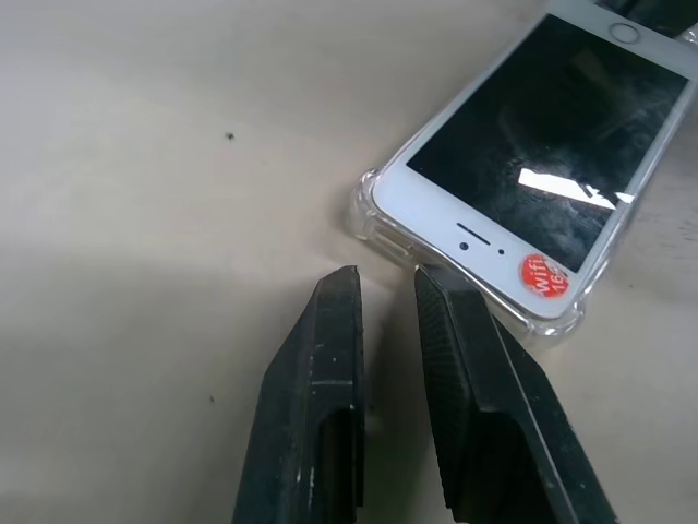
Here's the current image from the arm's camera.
Is a gripper opening of 30mm too small to fit around the round red sticker? Reply YES or NO. -> NO
Which way in the image, up or down, should the robot move the white smartphone to put it at the round red sticker? -> down
Which way does the round red sticker need to move, left or right, to be horizontally centred in the photo? -> left
